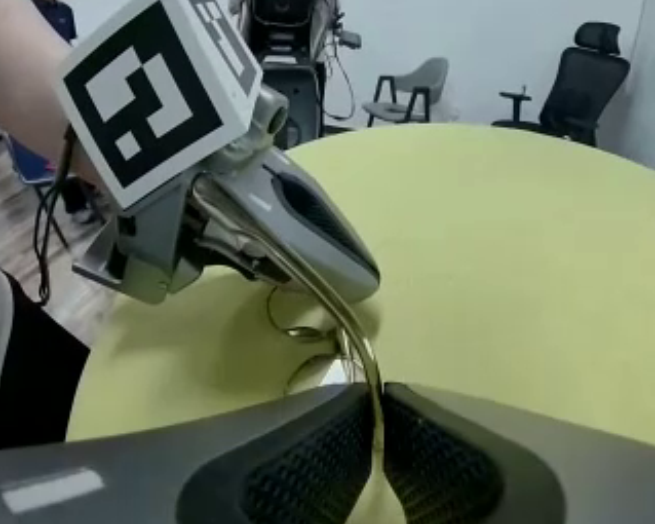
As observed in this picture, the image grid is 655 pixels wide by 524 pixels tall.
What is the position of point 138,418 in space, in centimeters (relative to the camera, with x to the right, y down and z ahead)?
(-11.2, 9.3, 16.6)

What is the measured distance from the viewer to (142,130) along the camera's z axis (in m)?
0.101

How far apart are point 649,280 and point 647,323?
0.074 m

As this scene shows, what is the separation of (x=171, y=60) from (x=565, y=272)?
323 mm

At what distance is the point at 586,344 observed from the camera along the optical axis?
17.9 cm

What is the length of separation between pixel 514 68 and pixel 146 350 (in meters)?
2.498

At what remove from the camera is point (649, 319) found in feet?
0.599

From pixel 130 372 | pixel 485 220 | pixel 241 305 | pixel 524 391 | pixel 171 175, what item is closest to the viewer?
pixel 171 175

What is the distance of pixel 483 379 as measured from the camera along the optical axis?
0.568ft

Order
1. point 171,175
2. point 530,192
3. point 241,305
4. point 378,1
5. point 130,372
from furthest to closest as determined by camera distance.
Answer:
1. point 378,1
2. point 530,192
3. point 241,305
4. point 130,372
5. point 171,175

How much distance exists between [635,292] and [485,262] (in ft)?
0.512

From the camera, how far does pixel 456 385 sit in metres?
0.172

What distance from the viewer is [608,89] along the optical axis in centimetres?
113.5

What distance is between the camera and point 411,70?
208.6 centimetres

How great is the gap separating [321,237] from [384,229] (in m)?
0.144

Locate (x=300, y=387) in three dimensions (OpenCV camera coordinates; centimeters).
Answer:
(-1.7, 7.4, 18.1)

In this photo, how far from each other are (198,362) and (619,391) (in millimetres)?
278

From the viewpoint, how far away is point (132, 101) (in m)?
0.095

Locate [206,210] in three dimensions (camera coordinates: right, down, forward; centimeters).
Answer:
(-5.2, -2.1, 12.9)

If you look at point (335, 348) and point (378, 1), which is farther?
point (378, 1)

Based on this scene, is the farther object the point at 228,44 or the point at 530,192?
the point at 530,192

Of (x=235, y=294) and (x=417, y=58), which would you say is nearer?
(x=235, y=294)

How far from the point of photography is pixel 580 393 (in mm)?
153
